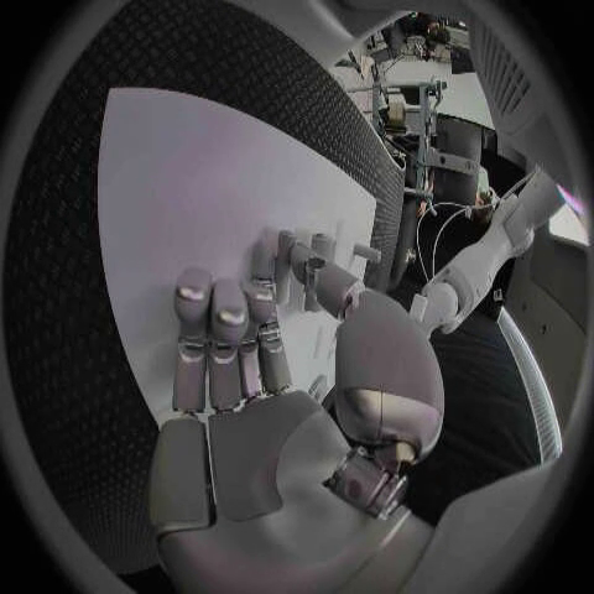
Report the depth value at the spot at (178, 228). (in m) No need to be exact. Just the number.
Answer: 0.08
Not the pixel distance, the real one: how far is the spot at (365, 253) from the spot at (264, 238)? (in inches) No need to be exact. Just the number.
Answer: 6
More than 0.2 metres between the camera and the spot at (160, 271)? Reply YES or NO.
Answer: NO
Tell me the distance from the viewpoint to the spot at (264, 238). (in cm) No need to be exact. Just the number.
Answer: 13
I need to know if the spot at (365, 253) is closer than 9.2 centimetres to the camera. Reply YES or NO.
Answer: NO
